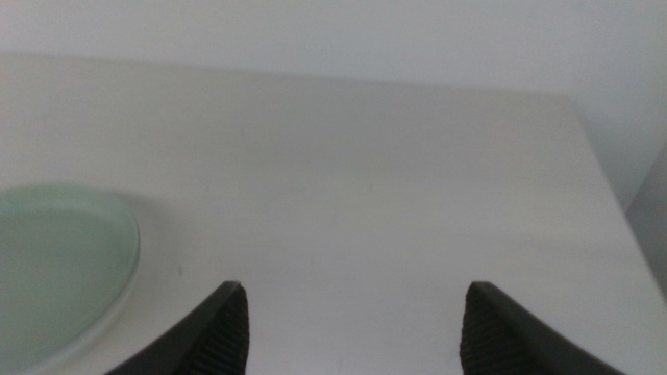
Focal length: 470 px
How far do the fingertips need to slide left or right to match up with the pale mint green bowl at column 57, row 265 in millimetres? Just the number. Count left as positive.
+220
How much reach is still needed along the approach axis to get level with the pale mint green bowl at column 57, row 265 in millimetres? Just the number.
221
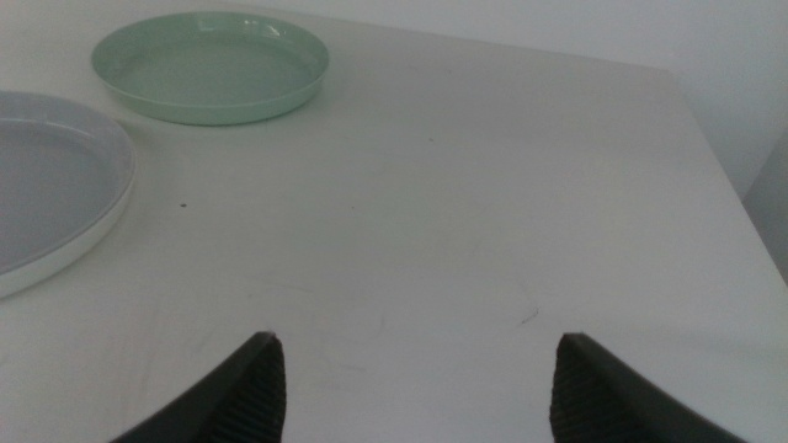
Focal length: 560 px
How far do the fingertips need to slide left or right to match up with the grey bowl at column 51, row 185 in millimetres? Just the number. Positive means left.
+212
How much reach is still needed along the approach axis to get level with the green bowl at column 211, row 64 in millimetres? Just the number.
394
